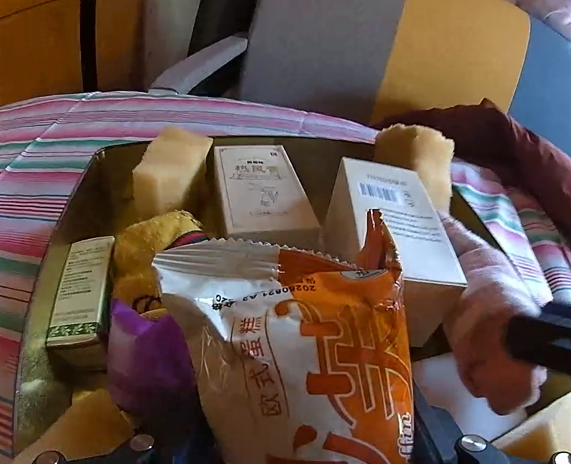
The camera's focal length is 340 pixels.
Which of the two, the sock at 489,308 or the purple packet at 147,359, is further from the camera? It would be the sock.
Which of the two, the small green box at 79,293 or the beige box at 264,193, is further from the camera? It would be the beige box.
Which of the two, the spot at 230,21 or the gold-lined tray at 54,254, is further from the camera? It would be the spot at 230,21.
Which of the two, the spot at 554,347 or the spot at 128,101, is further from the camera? It would be the spot at 128,101.
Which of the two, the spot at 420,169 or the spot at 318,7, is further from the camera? It would be the spot at 318,7.
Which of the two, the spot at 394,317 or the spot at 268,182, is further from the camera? It would be the spot at 268,182.
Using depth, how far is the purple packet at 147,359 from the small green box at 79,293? ~7.0 cm
